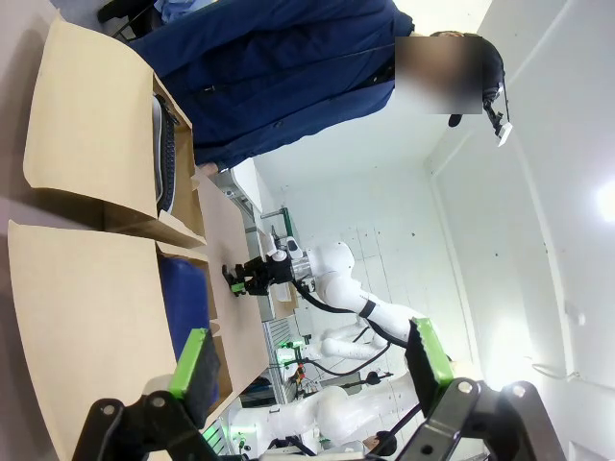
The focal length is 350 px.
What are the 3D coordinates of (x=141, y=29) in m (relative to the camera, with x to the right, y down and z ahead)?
(-0.912, -1.137, 1.534)

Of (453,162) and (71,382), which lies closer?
(71,382)

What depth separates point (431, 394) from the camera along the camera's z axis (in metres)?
0.103

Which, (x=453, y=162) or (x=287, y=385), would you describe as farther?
(x=453, y=162)

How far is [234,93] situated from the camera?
2.335ft

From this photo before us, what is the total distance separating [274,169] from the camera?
3543mm

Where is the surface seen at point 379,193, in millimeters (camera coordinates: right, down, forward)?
(786, -462, 3749)

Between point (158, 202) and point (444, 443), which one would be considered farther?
point (158, 202)

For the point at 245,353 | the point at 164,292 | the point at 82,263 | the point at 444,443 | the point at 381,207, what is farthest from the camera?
the point at 381,207

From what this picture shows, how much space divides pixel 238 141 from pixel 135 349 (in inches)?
24.53

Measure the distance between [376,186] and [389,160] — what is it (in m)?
0.324

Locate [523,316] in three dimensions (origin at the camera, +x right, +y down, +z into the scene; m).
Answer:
(1.612, 0.603, 2.214)

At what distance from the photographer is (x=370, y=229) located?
3.671 m

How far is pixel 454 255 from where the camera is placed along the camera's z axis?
3.402 m

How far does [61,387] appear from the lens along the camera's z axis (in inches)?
7.83

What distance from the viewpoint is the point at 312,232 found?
3.727 metres

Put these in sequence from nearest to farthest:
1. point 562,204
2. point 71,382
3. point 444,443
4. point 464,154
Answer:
point 444,443 → point 71,382 → point 562,204 → point 464,154

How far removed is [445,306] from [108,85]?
357.7cm

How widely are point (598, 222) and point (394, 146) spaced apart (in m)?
2.299

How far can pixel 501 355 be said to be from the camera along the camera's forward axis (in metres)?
2.551

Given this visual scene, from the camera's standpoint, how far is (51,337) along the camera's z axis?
207mm

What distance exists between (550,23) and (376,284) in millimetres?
2844

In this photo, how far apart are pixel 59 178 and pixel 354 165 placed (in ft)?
11.647
